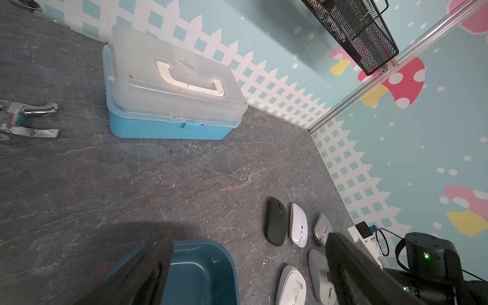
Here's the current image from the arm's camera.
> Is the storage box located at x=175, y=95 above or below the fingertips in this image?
above
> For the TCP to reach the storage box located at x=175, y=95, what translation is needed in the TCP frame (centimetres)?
11.9 left; 3.1 up; 23.2 forward
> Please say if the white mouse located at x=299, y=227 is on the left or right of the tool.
right
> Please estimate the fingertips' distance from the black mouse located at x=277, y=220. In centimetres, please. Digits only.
34.8
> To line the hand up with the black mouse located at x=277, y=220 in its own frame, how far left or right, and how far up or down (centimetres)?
7.5 right; 24.7 down
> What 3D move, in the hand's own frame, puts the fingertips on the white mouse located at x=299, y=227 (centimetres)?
13.9 right; 28.9 down; 25.1 forward
